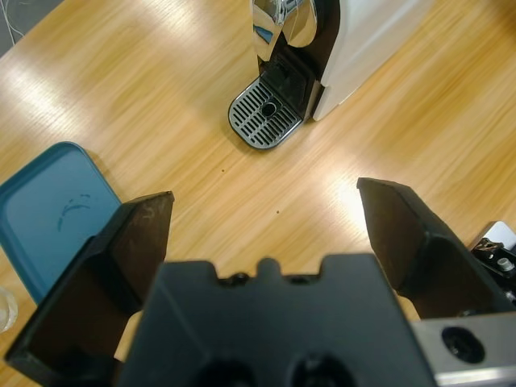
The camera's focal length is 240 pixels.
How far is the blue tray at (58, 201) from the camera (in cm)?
34.1
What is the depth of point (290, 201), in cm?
33.4
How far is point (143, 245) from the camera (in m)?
0.092
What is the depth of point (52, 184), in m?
0.336
